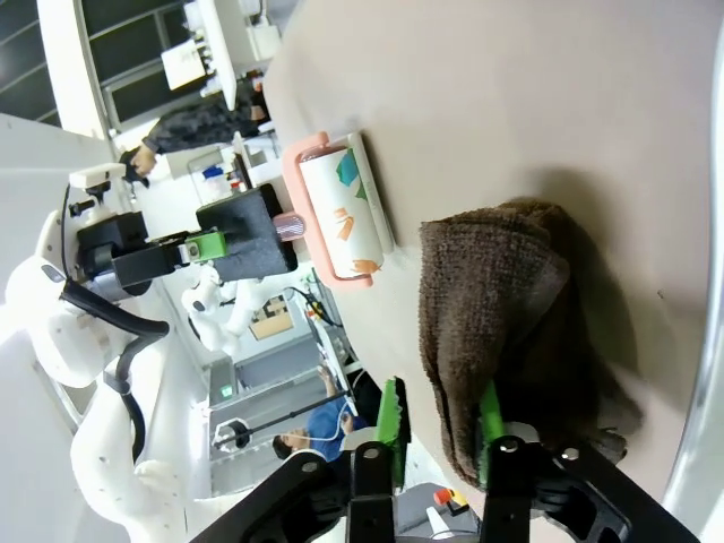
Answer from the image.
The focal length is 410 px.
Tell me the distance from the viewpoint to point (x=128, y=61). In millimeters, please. 4532 mm
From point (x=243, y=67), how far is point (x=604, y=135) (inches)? 58 in
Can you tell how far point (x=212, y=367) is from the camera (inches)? 231 in
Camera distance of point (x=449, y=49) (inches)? 7 in
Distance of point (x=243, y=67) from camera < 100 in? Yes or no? yes
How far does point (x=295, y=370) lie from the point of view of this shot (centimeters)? 564 cm
